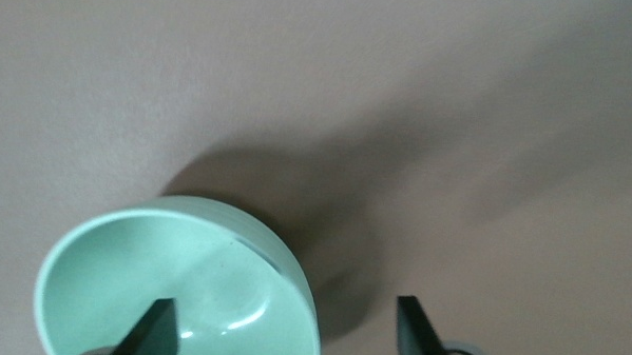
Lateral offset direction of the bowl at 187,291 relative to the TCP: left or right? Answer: left
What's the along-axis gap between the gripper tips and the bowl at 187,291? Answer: 6 cm
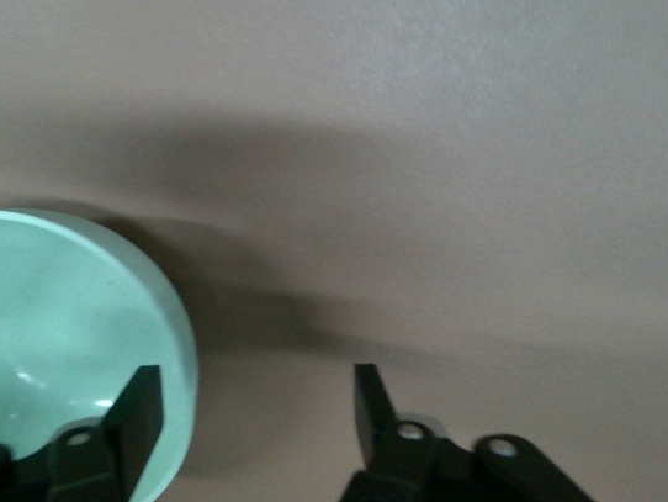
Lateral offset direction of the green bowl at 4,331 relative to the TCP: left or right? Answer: left
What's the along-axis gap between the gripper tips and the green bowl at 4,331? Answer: 6 cm
